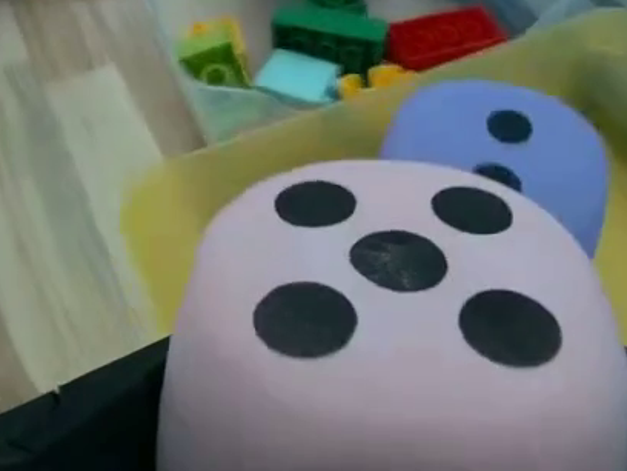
<question>Under 0.03m from my fingertips to the die at 397,405?</question>
<answer>no</answer>
